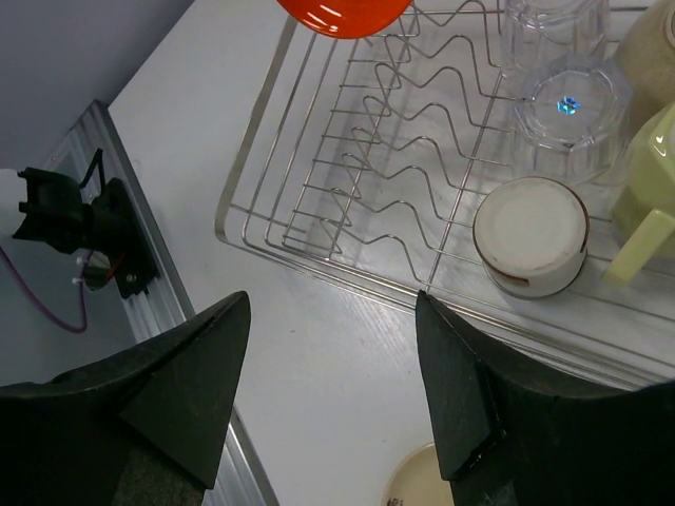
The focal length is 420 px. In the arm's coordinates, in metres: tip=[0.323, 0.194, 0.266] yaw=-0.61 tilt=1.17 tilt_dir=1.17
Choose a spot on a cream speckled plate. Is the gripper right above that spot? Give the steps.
Cream speckled plate: pixel (416, 484)
Where the gripper would land: (472, 334)
Offset right in the picture ≈ -0.056 m
Offset up in the picture ≈ -0.127 m
Picture right, in the arm's axes = (cos(yaw), sin(yaw)) = (cos(-0.61), sin(-0.61)) = (0.820, -0.573)
Picture up, in the arm's axes = (-sin(yaw), cos(yaw)) = (0.573, 0.820)
Move = offset right · picture right + offset up · picture up = -0.056 · (0.820, -0.573) + (-0.127) · (0.573, 0.820) = (-0.119, -0.072) m
New position = tip + move = (0.323, 0.194) + (-0.119, -0.072) = (0.204, 0.122) m
Length of the move = √((-0.119)² + (-0.072)²) = 0.139 m
Lined up (within 0.02 m)? 0.139 ≥ 0.02, so no
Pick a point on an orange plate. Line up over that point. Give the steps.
Orange plate: pixel (333, 18)
Where the gripper would land: (472, 334)
Offset right in the picture ≈ -0.045 m
Offset up in the picture ≈ 0.211 m
Picture right, in the arm's axes = (cos(yaw), sin(yaw)) = (cos(-0.61), sin(-0.61)) = (0.820, -0.573)
Picture up, in the arm's axes = (-sin(yaw), cos(yaw)) = (0.573, 0.820)
Move = offset right · picture right + offset up · picture up = -0.045 · (0.820, -0.573) + 0.211 · (0.573, 0.820) = (0.084, 0.199) m
New position = tip + move = (0.323, 0.194) + (0.084, 0.199) = (0.407, 0.393) m
Length of the move = √(0.084² + 0.199²) = 0.216 m
Lined up before the move (within 0.02 m)? 0.216 ≥ 0.02, so no
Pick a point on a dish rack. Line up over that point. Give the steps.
Dish rack: pixel (373, 153)
Where the gripper would land: (472, 334)
Offset right in the picture ≈ -0.089 m
Offset up in the picture ≈ 0.193 m
Picture right, in the arm's axes = (cos(yaw), sin(yaw)) = (cos(-0.61), sin(-0.61)) = (0.820, -0.573)
Picture up, in the arm's axes = (-sin(yaw), cos(yaw)) = (0.573, 0.820)
Move = offset right · picture right + offset up · picture up = -0.089 · (0.820, -0.573) + 0.193 · (0.573, 0.820) = (0.038, 0.209) m
New position = tip + move = (0.323, 0.194) + (0.038, 0.209) = (0.361, 0.403) m
Length of the move = √(0.038² + 0.209²) = 0.212 m
Lined up before the move (within 0.02 m)? 0.212 ≥ 0.02, so no
